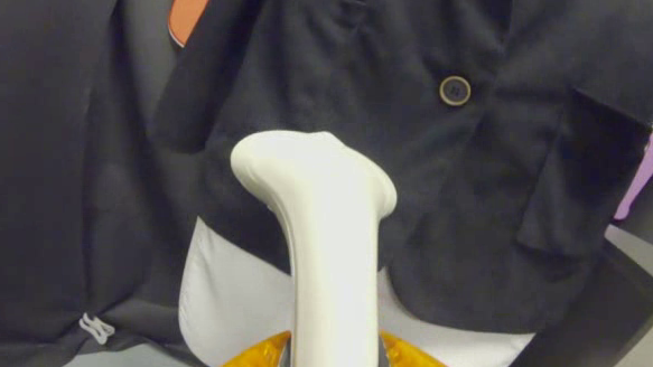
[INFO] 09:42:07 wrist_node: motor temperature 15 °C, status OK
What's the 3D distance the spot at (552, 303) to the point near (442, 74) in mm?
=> About 256 millimetres.
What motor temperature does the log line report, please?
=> It reports 15 °C.
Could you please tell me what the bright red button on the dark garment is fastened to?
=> The button is actually dark with a tan rim.
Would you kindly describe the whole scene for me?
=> A dark garment with a button and a pocket flap fills most of the view, with pale fabric or material showing beneath its lower edge. In front of it is a smooth white device with a wide head, with orange-yellow gripper fingers at the bottom of the picture. Small parts of orange and purple objects show near the edges, and a small white item lies at the lower left.
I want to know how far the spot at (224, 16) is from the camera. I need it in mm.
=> Somewhere near 284 millimetres.
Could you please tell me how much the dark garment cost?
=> Sorry, the photo can't tell me its price.
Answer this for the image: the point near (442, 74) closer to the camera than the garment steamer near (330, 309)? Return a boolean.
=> false
